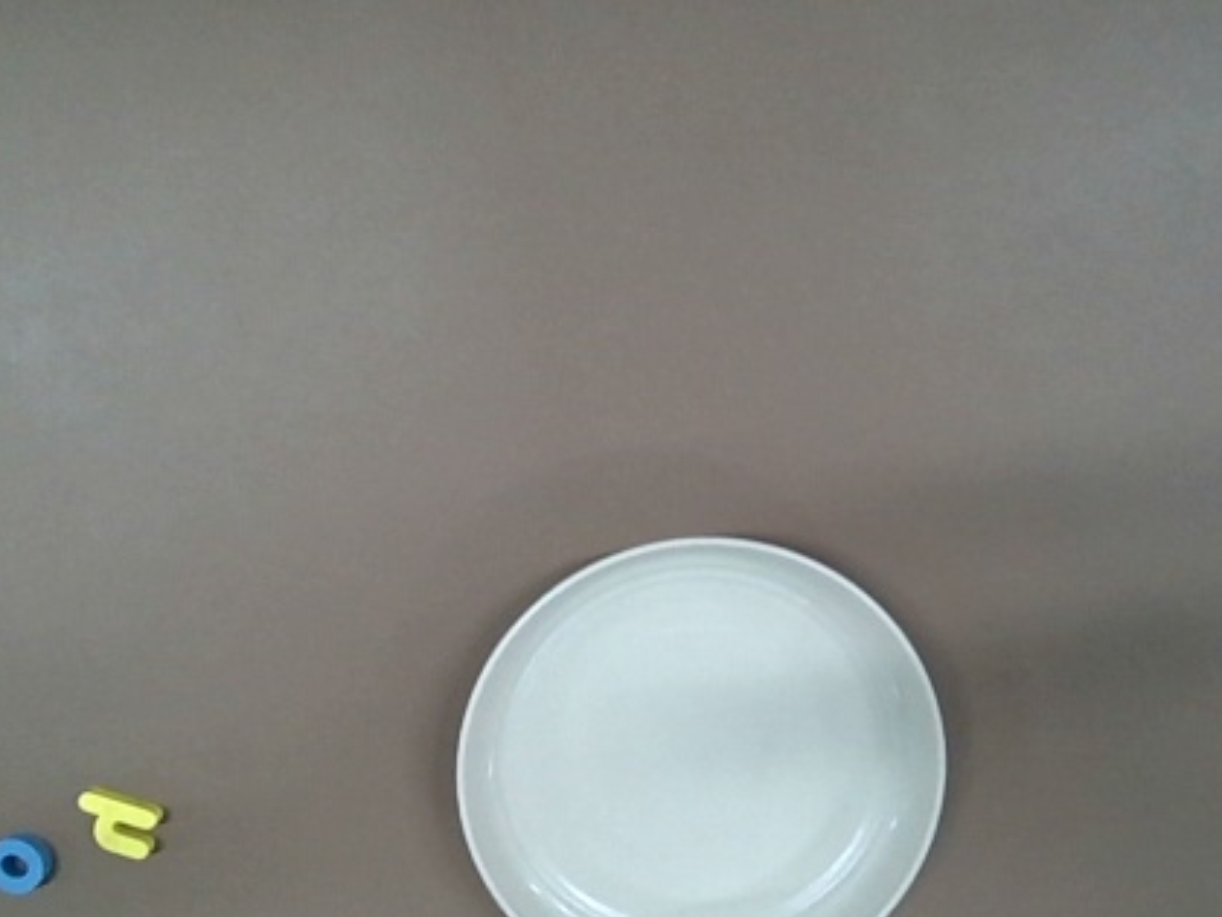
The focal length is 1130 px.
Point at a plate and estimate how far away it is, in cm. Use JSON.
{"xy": [705, 749], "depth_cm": 47.3}
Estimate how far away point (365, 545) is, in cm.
46.0
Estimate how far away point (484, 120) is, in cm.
42.8
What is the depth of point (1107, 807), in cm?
48.4
